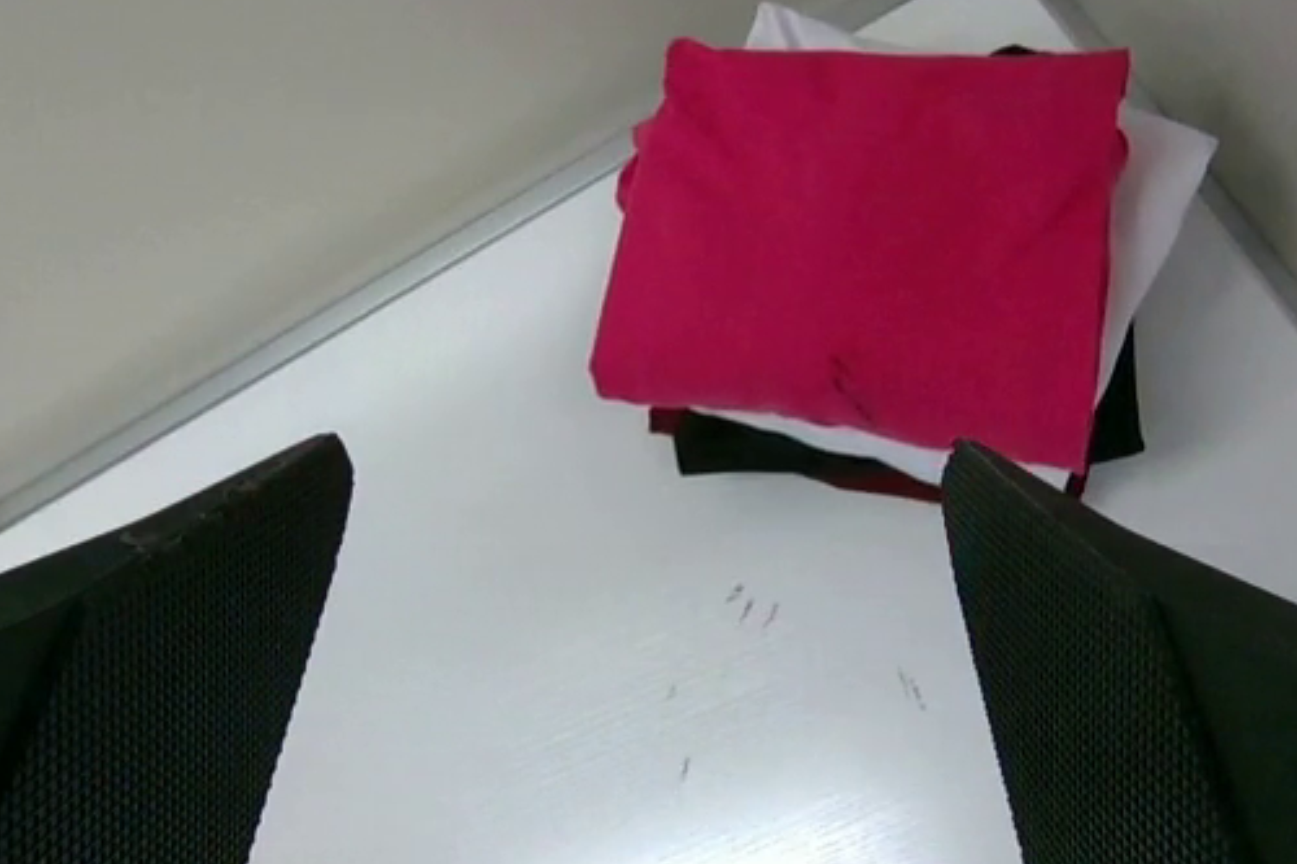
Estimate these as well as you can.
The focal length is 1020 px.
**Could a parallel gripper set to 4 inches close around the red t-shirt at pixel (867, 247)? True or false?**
false

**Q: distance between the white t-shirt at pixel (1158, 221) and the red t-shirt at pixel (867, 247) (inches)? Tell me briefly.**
About 4.8 inches apart.

